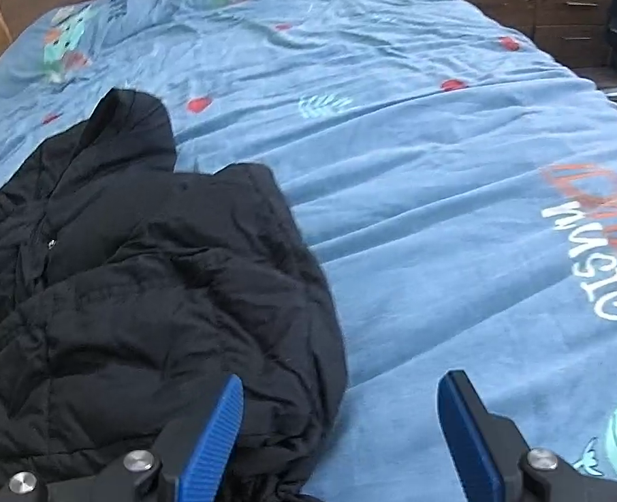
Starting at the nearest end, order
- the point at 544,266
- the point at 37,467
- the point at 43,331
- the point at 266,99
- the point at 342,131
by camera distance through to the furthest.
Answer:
the point at 37,467, the point at 43,331, the point at 544,266, the point at 342,131, the point at 266,99

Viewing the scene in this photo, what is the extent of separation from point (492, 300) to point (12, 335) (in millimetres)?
383

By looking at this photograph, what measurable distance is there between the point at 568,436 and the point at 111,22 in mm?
1296

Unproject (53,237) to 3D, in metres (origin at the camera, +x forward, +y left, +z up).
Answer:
(0.368, 0.260, 0.016)

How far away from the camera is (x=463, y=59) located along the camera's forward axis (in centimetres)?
57.2

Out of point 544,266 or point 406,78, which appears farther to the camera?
point 406,78

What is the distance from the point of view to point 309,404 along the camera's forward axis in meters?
0.231

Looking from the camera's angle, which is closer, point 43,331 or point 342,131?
point 43,331

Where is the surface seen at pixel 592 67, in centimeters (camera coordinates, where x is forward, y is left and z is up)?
(134.7, -118.2, 79.7)

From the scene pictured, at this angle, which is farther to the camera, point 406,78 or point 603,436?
point 406,78

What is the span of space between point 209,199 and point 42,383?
0.189m

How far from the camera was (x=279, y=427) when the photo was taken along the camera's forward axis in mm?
221

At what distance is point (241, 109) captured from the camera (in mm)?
556

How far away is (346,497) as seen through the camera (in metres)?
0.232

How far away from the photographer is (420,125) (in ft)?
1.532

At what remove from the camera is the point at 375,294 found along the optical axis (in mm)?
328

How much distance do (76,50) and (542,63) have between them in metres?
1.134

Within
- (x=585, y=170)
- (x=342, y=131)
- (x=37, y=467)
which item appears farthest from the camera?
(x=342, y=131)

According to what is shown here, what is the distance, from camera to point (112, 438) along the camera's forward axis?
0.682 ft

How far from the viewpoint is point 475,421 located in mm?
84

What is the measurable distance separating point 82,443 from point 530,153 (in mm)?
482

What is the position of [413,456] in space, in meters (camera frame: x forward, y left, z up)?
(0.240, -0.066, -0.132)

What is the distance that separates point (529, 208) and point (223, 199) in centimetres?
27.5
